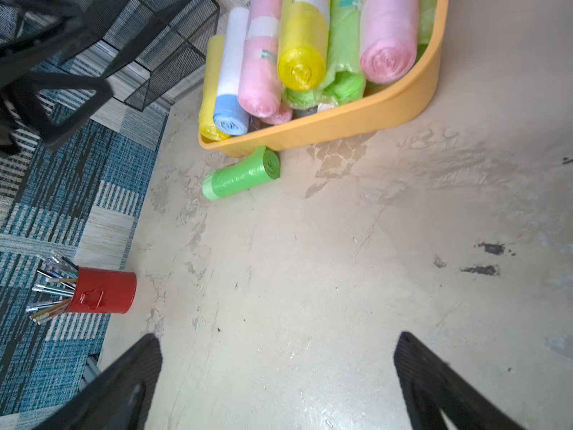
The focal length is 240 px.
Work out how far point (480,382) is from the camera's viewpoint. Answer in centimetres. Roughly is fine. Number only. 18
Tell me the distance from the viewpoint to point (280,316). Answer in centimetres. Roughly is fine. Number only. 30
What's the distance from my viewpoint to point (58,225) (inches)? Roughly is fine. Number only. 23
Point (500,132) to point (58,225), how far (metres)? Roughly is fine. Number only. 0.85
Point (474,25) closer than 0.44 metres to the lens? Yes
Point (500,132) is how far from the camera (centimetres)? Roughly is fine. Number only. 22
